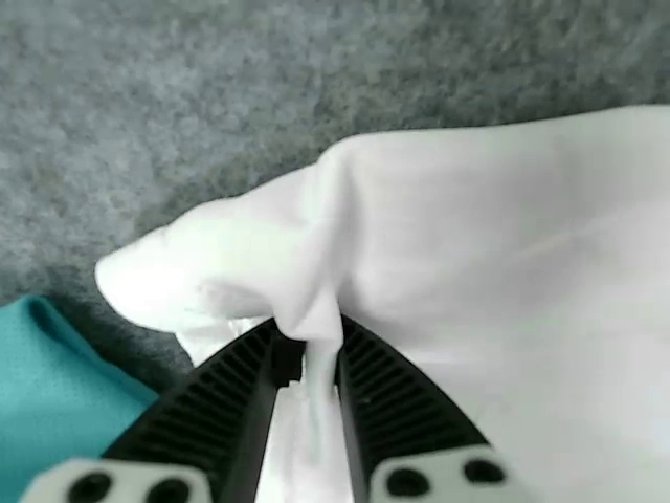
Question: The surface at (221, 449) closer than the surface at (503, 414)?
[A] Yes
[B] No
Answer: A

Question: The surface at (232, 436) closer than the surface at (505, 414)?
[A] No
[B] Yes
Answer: B

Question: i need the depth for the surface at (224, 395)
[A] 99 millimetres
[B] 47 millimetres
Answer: A

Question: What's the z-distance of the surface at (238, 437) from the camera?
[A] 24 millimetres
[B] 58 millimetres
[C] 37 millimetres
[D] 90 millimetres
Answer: D

